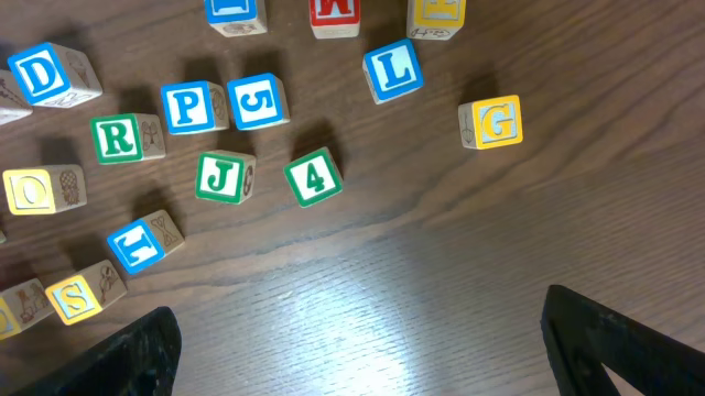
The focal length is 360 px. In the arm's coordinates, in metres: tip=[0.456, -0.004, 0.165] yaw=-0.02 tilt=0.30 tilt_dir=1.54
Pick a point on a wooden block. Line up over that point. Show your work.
Wooden block: at (45, 188)
Where the gripper would land: (349, 214)
Error right in the picture: about -0.198 m
Error up in the picture: about 0.021 m
Picture right, in the arm's axes = (cos(yaw), sin(yaw)) = (cos(-0.02), sin(-0.02)) = (1.000, -0.020)
Picture up, in the arm's axes = (-sin(yaw), cos(yaw)) = (0.020, 1.000)
Move = error right * picture right + error up * picture up = -0.198 * (1.000, -0.020) + 0.021 * (0.020, 1.000) = (-0.198, 0.025) m
Goal = tip + move = (0.456, -0.004) + (-0.198, 0.025) = (0.258, 0.021) m
Length of the move = sqrt((-0.198)^2 + 0.025^2) = 0.200 m
Already lined up (within 0.02 m)? 0.200 >= 0.02, so no
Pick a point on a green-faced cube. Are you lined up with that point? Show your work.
Green-faced cube: at (128, 136)
Where the gripper would land: (349, 214)
Error right in the picture: about -0.140 m
Error up in the picture: about 0.054 m
Picture right, in the arm's axes = (cos(yaw), sin(yaw)) = (cos(-0.02), sin(-0.02)) = (1.000, -0.020)
Picture up, in the arm's axes = (-sin(yaw), cos(yaw)) = (0.020, 1.000)
Move = error right * picture right + error up * picture up = -0.140 * (1.000, -0.020) + 0.054 * (0.020, 1.000) = (-0.139, 0.057) m
Goal = tip + move = (0.456, -0.004) + (-0.139, 0.057) = (0.317, 0.053) m
Length of the move = sqrt((-0.139)^2 + 0.057^2) = 0.150 m
Lined up (within 0.02 m)? 0.150 >= 0.02, so no
